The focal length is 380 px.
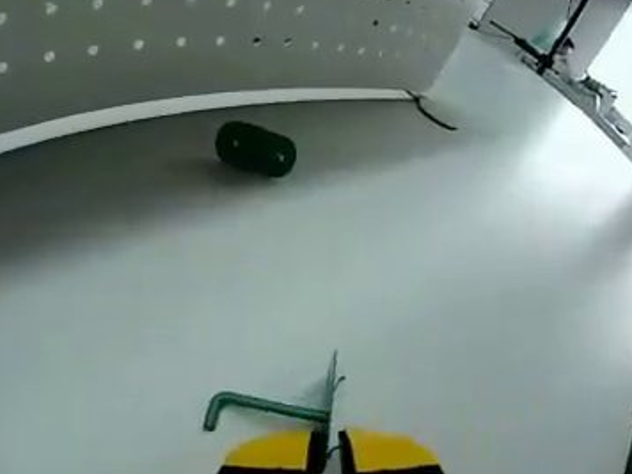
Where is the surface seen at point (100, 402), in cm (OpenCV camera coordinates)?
(-7.3, 5.5, 10.3)

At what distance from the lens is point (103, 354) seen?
11.4 cm

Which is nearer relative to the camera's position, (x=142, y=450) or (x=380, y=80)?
(x=142, y=450)

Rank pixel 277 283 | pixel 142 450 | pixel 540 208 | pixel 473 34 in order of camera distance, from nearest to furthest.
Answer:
pixel 142 450 → pixel 277 283 → pixel 540 208 → pixel 473 34

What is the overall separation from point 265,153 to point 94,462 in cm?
16.2

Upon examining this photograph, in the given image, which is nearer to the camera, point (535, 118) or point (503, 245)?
point (503, 245)

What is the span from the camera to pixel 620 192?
0.598 m

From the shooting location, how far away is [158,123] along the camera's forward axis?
0.679ft

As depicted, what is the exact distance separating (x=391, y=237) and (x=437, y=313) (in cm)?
5.2

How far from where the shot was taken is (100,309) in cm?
12.4

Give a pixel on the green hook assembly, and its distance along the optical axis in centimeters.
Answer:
(263,405), 12.3 centimeters

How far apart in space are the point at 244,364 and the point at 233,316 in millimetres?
21

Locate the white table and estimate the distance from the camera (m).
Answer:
[505,252], 0.246 m

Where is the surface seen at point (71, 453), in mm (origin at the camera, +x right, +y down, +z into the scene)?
(-80, 68, 87)

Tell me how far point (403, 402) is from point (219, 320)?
0.272 feet

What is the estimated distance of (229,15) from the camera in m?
0.188

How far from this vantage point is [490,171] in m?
0.333

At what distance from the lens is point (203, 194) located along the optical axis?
181 millimetres

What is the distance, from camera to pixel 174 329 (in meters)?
0.131
